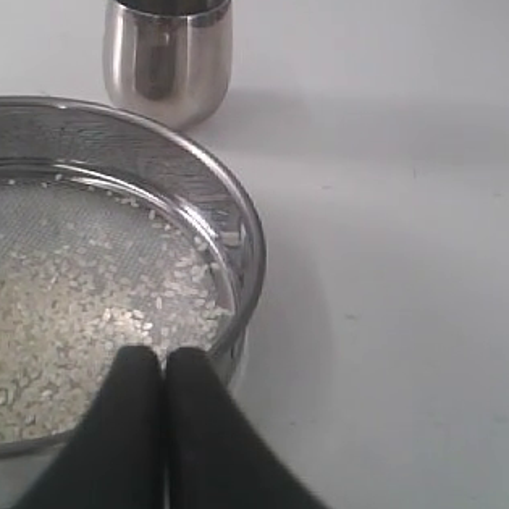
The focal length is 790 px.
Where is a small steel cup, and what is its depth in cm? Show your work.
Position in the image: (183, 73)
Opposite edges: (104, 48), (231, 48)
Apparent size = 231 - 104 = 127 px
True size: about 7.1 cm
Distance = focal length * true size / apparent size = 790 * 7.1 / 127 = 44.2 cm
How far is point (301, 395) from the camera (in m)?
0.31
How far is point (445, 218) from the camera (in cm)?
40.6
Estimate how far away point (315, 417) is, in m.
0.30
